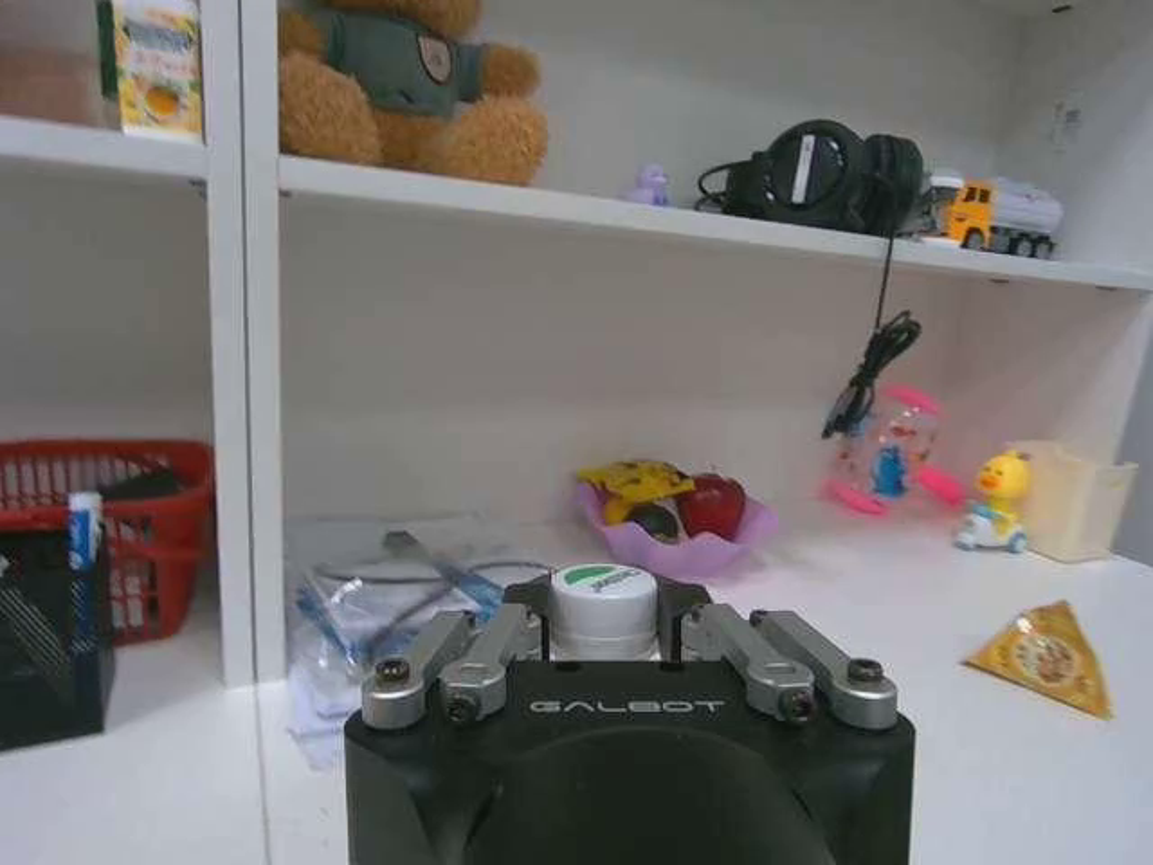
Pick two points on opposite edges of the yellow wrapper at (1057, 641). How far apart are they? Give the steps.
Actual size ~ 6.8 cm
Edges: (1038, 691), (1071, 609)
Size in pixels = sqrt((1071 - 1038)**2 + (691 - 609)**2) = 88 px
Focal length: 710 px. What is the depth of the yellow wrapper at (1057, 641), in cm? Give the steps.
Depth = focal length * actual size / size in pixels = 710 * 6.8 / 88 = 54.9 cm
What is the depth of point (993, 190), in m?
0.805
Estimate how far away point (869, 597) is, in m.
0.688
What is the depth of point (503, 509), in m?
0.784
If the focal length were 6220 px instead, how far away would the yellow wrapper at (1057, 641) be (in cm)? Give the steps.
Depth = focal length * actual size / size in pixels = 6220 * 6.8 / 88 = 480.6 cm
